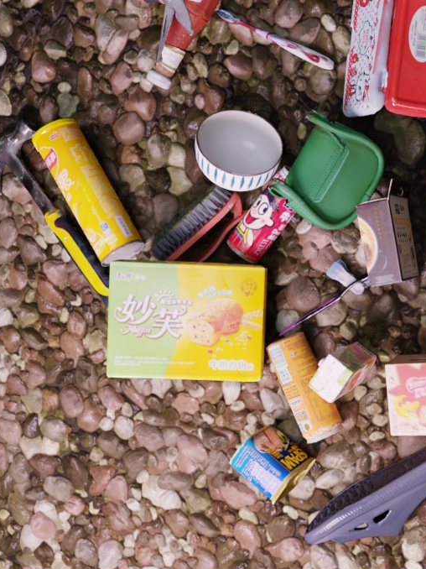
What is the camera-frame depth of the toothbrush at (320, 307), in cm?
105.1
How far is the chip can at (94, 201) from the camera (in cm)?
112.4
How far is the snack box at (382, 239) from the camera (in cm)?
97.2
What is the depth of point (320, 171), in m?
0.950
